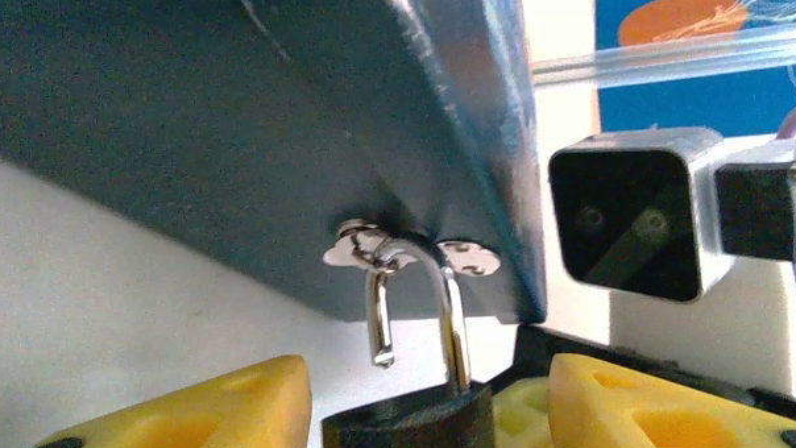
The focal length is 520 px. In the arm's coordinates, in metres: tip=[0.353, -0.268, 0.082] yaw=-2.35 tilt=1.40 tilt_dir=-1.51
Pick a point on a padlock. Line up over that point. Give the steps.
Padlock: pixel (409, 447)
Going straight down, the gripper lands at: (429, 379)
Gap right in the image ≈ -0.011 m
Gap up in the image ≈ -0.011 m
Image right, in the arm's axes = (cos(yaw), sin(yaw)) = (cos(-2.35), sin(-2.35)) = (-0.703, -0.711)
Image up, in the arm's axes = (-sin(yaw), cos(yaw)) = (0.711, -0.703)
Move = gap right × image right + gap up × image up = -0.011 × (-0.703, -0.711) + (-0.011) × (0.711, -0.703) = (0.000, 0.016) m
Target = tip + move = (0.353, -0.268) + (0.000, 0.016) = (0.353, -0.252) m
Length of the move = √(0.000² + 0.016²) = 0.016 m
Lined up before the move (within 0.02 m)? 0.016 < 0.02, so yes
